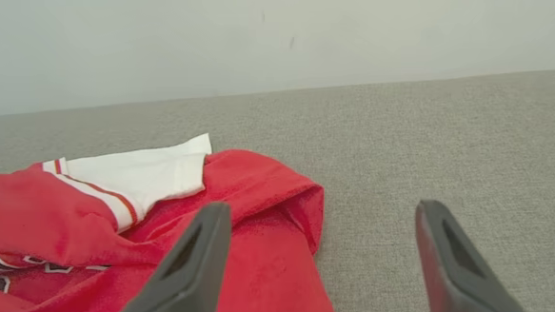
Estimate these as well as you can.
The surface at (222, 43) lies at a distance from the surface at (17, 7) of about 26.5 cm.
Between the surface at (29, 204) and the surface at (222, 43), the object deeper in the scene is the surface at (222, 43).
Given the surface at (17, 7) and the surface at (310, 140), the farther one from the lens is the surface at (17, 7).
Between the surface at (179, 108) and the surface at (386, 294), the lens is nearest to the surface at (386, 294).
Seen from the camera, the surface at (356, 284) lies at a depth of 25.3 cm.
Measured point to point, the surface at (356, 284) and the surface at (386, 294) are 1.8 cm apart.
